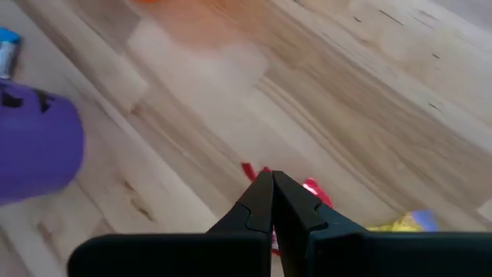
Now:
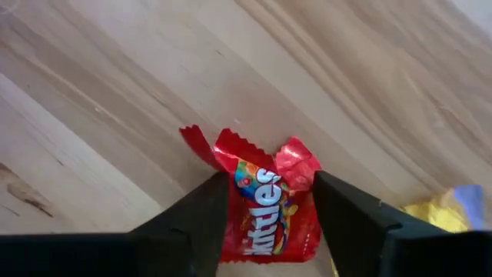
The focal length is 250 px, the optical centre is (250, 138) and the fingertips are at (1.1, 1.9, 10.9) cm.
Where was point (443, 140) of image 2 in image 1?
[405, 178]
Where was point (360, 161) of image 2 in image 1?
[349, 193]
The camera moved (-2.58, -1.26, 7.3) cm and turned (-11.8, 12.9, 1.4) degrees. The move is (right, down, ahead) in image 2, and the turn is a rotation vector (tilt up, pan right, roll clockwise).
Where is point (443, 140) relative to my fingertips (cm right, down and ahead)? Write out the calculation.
In image 1: (405, 178)
Lens distortion: small
With the camera's turn undone = (405, 178) rotated by (11.8, -12.9, -1.4) degrees = (335, 122)
Disparity in x = 335 - 443 = -108 px
Pixels from centre = 335 - 250 = 85 px
Depth = (focal length × move right - pixels from centre × move ahead) / disparity = (250 × (-2.58) - 85 × 7.3) / (-108) = (-645 - 620.5) / (-108) = -1265.5 / (-108) = 11.7 cm
Right of the camera = (x - centre x) × depth / focal length = (443 - 250) × 11.7 / 250 = 9.0 cm
Down from the camera = (y - centre y) × depth / focal length = (140 - 138) × 11.7 / 250 = 0.1 cm
From the fingertips = (right, down, depth) - fingertips = (9.0, 0.1, 11.7) - (1.1, 1.9, 10.9) = (7.9, -1.8, 0.8) cm
Between the fingers? no
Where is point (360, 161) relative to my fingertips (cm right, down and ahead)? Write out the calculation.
In image 1: (349, 193)
Lens distortion: small
With the camera's turn undone = (349, 193) rotated by (11.8, -12.9, -1.4) degrees = (287, 137)
Disparity in x = 287 - 360 = -73 px
Pixels from centre = 287 - 250 = 37 px
Depth = (focal length × move right - pixels from centre × move ahead) / disparity = (250 × (-2.58) - 37 × 7.3) / (-73) = (-645 - 270.1) / (-73) = -915.1 / (-73) = 12.5 cm
Right of the camera = (x - centre x) × depth / focal length = (360 - 250) × 12.5 / 250 = 5.5 cm
Down from the camera = (y - centre y) × depth / focal length = (161 - 138) × 12.5 / 250 = 1.1 cm
From the fingertips = (right, down, depth) - fingertips = (5.5, 1.1, 12.5) - (1.1, 1.9, 10.9) = (4.4, -0.8, 1.6) cm
Between the fingers? no
